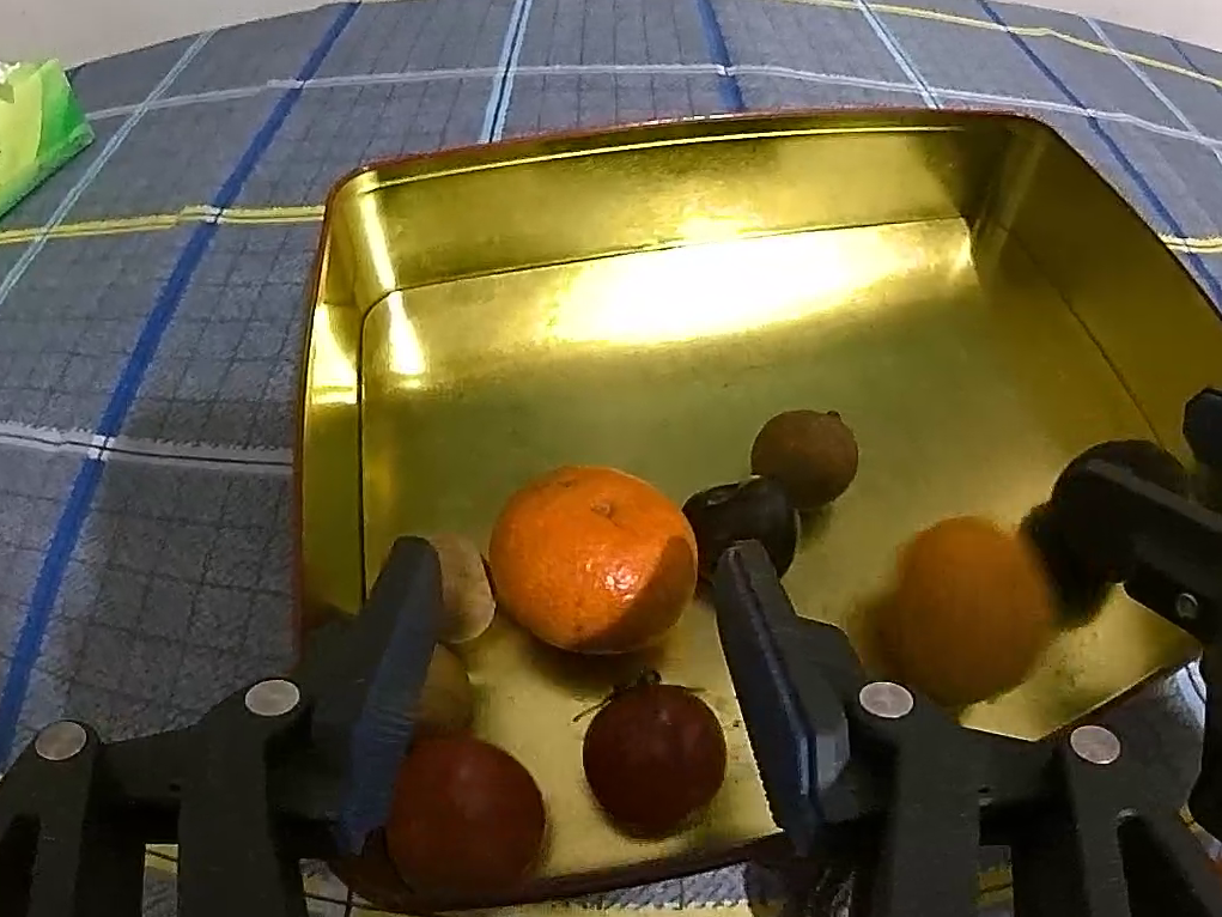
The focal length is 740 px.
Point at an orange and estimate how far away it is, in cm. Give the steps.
Pixel: (594, 562)
Endpoints: (488, 559), (697, 559)
Span in the image = 697 − 488 = 209 px
True span ≈ 4.1 cm
Depth = focal length × true span / span in the image = 740 × 4.1 / 209 = 14.5 cm
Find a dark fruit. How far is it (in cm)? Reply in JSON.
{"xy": [654, 746], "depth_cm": 11.9}
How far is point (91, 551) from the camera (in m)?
0.171
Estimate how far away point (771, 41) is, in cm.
35.1
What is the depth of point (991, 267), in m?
0.234
